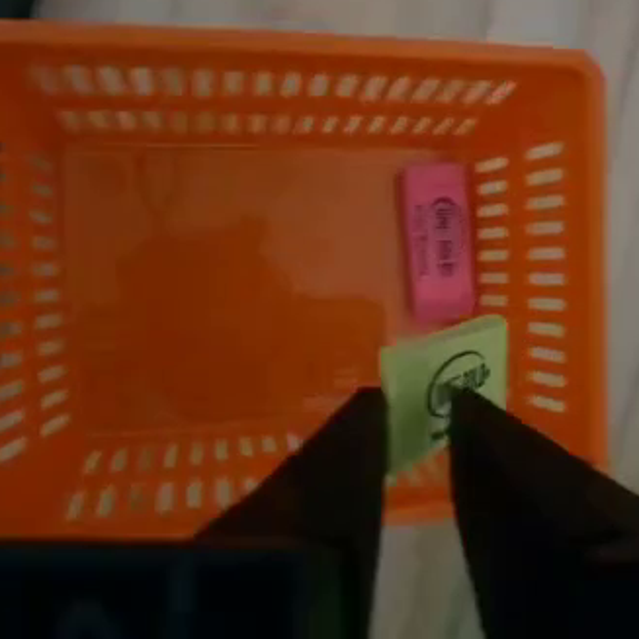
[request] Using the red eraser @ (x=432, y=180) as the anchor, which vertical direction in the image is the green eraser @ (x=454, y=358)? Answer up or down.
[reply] Down.
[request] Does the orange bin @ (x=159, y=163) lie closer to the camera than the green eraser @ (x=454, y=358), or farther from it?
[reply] Farther.
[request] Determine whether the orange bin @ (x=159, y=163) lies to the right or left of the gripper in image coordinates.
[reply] Left.
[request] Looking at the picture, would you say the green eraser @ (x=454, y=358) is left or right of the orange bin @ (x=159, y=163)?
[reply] Right.
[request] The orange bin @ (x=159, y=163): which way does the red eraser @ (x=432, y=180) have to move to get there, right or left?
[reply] Left.
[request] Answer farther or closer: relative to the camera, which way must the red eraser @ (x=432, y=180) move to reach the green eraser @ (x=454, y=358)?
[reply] Closer.
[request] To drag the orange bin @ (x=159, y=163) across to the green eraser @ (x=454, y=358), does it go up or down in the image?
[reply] Down.
